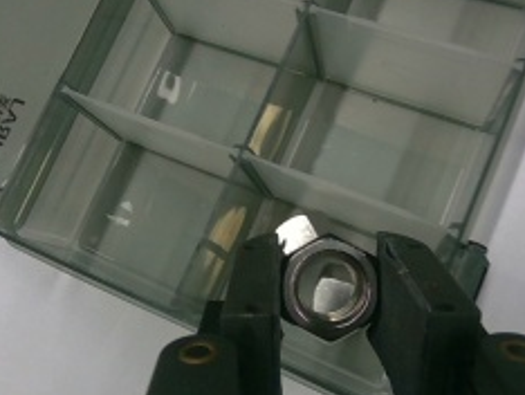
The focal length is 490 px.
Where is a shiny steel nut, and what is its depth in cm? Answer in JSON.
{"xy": [330, 283], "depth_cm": 9.4}
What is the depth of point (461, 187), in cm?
16.5
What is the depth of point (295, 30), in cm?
14.2
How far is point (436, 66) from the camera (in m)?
0.14
